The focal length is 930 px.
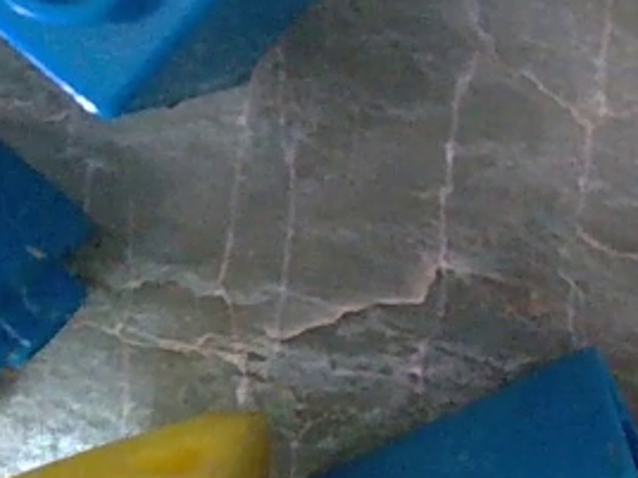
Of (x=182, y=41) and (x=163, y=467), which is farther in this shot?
(x=163, y=467)

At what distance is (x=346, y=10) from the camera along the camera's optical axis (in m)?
0.095

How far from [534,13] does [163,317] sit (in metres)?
0.051

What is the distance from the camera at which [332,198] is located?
100mm

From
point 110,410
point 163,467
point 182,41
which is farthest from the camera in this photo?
point 110,410

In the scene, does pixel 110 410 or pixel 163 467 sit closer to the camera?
pixel 163 467

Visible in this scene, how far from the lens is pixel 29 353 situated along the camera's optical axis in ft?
0.305

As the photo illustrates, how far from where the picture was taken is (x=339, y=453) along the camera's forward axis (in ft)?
0.347

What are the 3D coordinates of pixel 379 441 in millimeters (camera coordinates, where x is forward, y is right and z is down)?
(105, 7, 22)

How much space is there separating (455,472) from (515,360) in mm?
18

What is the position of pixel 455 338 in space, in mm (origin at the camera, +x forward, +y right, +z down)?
(102, 15, 11)

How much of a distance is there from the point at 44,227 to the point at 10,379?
2.2 centimetres

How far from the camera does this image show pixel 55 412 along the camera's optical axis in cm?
10.8

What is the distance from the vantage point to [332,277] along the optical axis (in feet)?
0.334

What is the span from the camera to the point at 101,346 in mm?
106

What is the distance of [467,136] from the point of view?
3.80 inches

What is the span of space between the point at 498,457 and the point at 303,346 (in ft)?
0.088
